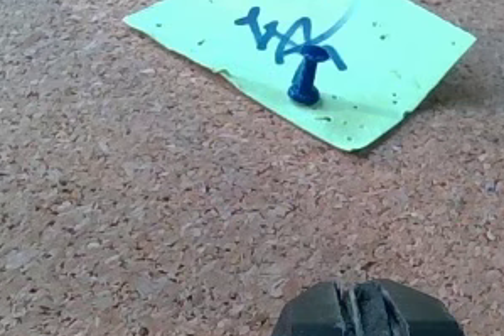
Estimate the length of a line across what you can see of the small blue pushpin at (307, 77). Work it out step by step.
Physical size ≈ 1.4 cm
Edge pixels: (301, 104), (315, 46)
Apparent size = sqrt((315 - 301)^2 + (104 - 46)^2) = 60 px
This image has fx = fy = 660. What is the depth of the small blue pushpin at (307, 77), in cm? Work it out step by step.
Depth = focal length * physical size / apparent size = 660 * 1.4 / 60 = 15.4 cm
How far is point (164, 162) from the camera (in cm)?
13.4
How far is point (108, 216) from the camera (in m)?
0.122
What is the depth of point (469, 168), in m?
0.147
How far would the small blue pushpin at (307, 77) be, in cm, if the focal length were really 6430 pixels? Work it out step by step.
Depth = focal length * physical size / apparent size = 6430 * 1.4 / 60 = 150.0 cm
